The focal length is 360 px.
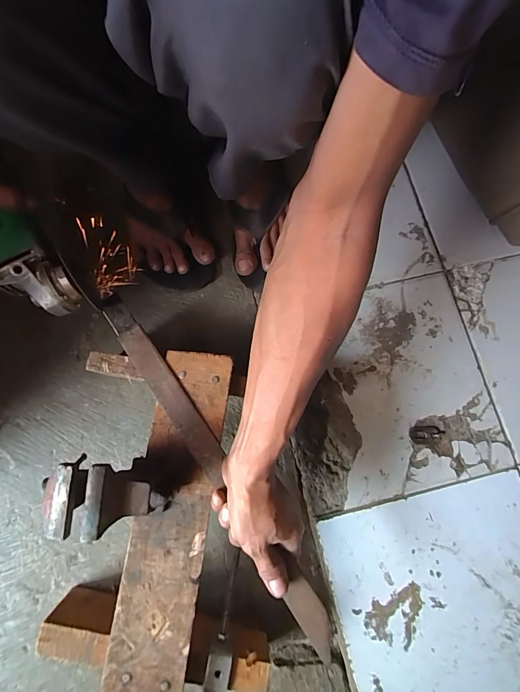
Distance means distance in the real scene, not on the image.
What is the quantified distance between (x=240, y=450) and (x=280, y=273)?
6.84 inches

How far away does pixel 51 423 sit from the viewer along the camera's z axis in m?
0.50

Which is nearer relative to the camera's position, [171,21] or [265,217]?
[171,21]

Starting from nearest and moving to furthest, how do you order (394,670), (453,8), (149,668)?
(453,8) → (149,668) → (394,670)

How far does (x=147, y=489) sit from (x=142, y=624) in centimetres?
15.0

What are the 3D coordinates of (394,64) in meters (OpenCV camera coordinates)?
(0.064, -0.135, 0.167)

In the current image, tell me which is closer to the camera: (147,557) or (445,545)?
(147,557)

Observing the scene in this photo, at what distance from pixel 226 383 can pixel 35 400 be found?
29.6 centimetres

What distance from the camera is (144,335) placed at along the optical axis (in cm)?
41.6

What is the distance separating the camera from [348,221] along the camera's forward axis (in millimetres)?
255

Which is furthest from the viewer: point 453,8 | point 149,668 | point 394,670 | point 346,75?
point 394,670

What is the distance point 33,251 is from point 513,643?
29.02 inches

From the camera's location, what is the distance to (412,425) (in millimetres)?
518

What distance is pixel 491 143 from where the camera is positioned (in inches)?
17.14

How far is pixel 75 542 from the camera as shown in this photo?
18.52 inches

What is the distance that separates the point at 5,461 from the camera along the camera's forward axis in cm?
48.5

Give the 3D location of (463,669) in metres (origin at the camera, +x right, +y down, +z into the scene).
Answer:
(0.249, 0.396, 0.460)

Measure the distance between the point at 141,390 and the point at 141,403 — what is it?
19mm

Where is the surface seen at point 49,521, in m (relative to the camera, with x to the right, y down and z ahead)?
(-0.180, 0.150, 0.308)

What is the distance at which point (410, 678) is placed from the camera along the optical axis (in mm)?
461

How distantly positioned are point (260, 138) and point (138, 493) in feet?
1.01

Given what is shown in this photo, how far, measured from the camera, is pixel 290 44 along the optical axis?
0.517ft

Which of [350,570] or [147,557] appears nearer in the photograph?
[147,557]
